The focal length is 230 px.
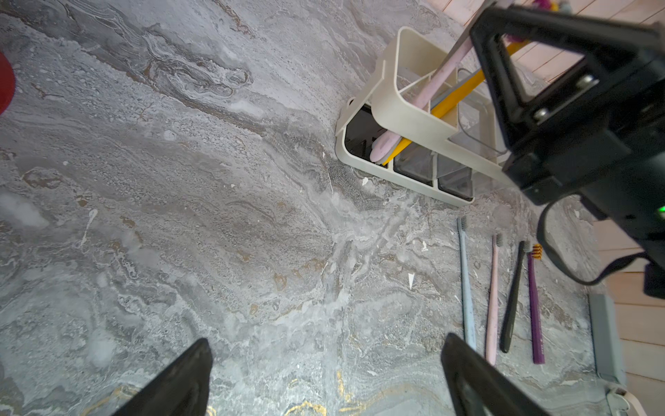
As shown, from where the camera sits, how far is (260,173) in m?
0.247

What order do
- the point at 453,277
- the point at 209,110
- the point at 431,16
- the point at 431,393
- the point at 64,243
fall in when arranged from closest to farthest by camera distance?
the point at 64,243 → the point at 209,110 → the point at 431,393 → the point at 453,277 → the point at 431,16

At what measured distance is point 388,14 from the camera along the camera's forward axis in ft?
1.259

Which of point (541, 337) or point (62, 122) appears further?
point (541, 337)

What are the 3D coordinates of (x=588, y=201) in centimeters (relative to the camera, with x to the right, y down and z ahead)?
(15.5, -0.6, 13.7)

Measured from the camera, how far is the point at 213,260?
0.214 m

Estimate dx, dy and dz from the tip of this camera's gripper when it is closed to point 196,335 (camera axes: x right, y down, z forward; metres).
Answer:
(-0.110, 0.047, 0.102)

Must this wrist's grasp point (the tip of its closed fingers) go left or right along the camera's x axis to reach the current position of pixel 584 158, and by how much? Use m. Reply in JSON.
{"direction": "right", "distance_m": 0.130}

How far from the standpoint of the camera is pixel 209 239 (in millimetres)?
216

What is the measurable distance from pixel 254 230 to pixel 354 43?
11.56 inches

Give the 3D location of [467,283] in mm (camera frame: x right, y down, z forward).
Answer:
(196, 92, 325)

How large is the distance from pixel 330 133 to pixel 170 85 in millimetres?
172

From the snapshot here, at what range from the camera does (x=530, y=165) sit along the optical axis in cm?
13.3

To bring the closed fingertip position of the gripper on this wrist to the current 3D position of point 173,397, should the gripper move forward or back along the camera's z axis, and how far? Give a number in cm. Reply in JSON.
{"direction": "back", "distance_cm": 2.5}

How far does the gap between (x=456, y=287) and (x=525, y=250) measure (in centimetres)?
17.7

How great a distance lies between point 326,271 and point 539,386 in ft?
1.276

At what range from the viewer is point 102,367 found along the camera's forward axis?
0.562 feet

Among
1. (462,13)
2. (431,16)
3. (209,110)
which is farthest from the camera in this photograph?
(462,13)

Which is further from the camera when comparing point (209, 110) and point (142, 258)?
point (209, 110)

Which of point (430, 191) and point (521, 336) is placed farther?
point (521, 336)

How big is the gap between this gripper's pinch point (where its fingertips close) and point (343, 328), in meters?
0.168

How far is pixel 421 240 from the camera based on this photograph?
316 mm

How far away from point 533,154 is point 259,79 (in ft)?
0.865

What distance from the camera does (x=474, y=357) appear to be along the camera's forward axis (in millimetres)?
77

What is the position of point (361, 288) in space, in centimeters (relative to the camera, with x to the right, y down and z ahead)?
(4.0, 8.2, 26.7)

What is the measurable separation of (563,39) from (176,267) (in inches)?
11.36

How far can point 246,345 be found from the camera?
0.210 m
